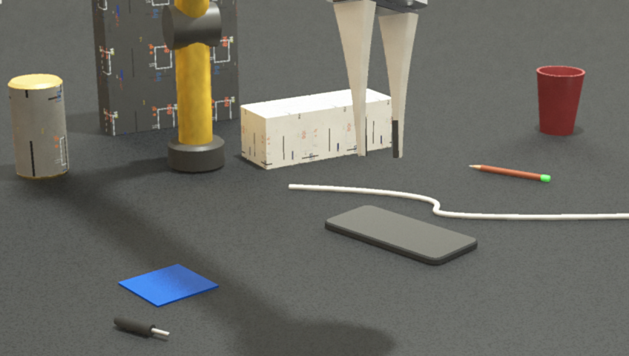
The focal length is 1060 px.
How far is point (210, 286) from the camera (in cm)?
102.3
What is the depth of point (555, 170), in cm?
136.9
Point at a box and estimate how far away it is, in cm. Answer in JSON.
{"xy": [311, 128], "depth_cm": 139.3}
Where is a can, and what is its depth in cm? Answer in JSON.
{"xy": [38, 126], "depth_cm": 131.2}
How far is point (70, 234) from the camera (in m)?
1.158
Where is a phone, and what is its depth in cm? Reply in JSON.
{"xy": [402, 234], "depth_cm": 113.5}
